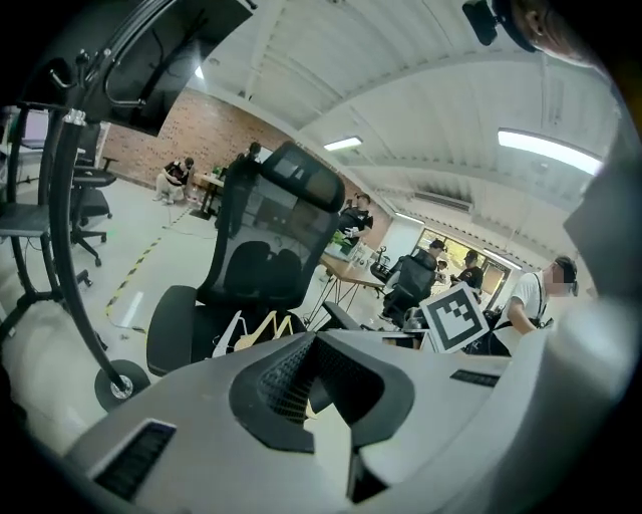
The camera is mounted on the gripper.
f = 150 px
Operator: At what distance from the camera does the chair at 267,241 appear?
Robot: About 56 cm
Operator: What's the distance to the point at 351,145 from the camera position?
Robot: About 261 cm
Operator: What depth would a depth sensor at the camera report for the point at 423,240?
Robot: About 484 cm
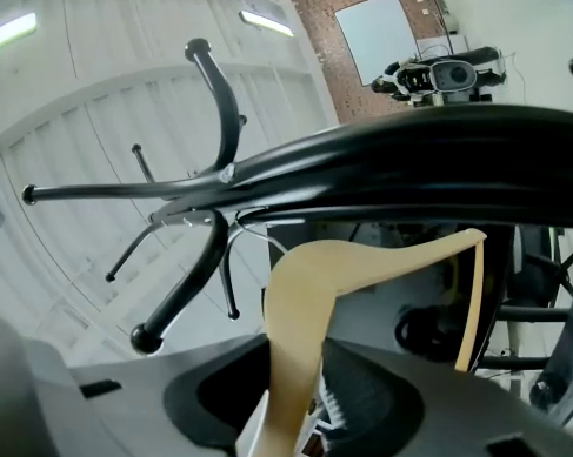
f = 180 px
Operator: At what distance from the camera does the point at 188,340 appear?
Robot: About 147 cm
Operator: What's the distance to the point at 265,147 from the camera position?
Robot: About 240 cm
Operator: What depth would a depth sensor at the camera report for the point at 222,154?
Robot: About 14 cm
